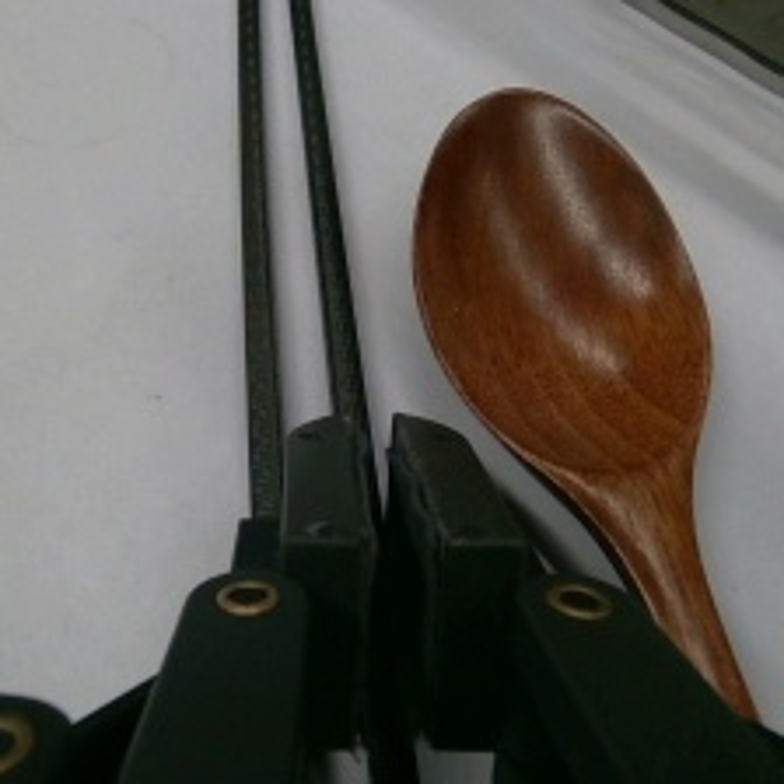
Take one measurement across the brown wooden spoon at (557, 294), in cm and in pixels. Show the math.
Actual span ≈ 8.4 cm
Endpoints: (466, 111), (724, 627)
Span in pixels = √((724 - 466)² + (627 - 111)²) = 577 px
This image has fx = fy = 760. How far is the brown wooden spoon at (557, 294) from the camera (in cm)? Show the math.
Depth = focal length × actual span / span in pixels = 760 × 8.4 / 577 = 11.1 cm
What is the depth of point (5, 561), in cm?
11.3
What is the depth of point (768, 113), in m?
0.140
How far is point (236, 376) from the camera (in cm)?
12.4
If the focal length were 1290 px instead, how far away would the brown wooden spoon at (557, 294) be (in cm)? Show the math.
Depth = focal length × actual span / span in pixels = 1290 × 8.4 / 577 = 18.8 cm
